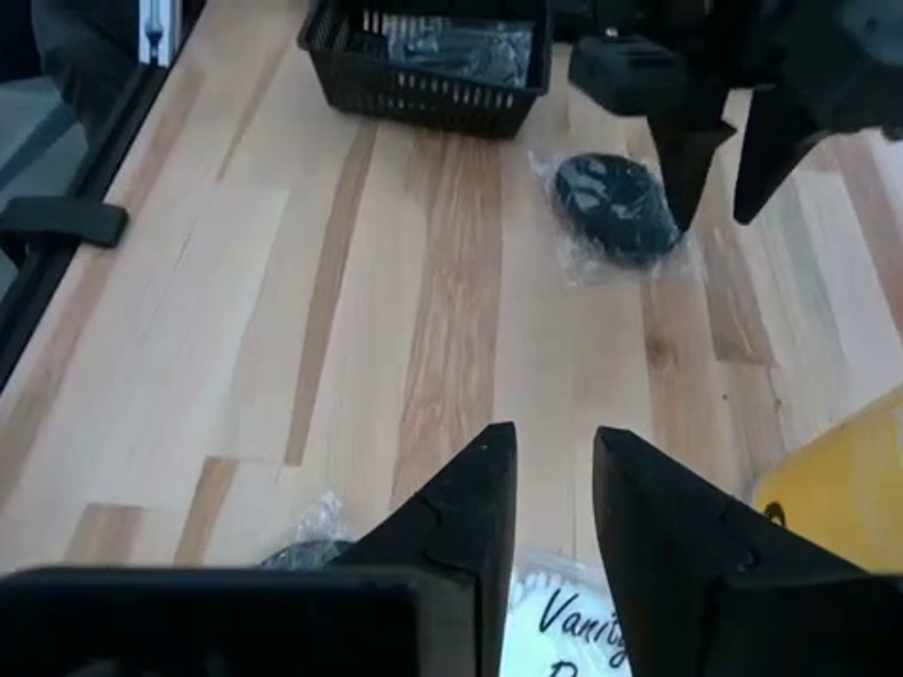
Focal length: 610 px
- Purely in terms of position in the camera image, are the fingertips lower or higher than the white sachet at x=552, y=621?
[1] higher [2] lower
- [1]
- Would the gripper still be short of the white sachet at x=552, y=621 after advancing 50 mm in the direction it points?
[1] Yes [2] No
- [1]
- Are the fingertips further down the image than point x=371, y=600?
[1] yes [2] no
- [2]
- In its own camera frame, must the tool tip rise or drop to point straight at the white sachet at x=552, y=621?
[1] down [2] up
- [1]
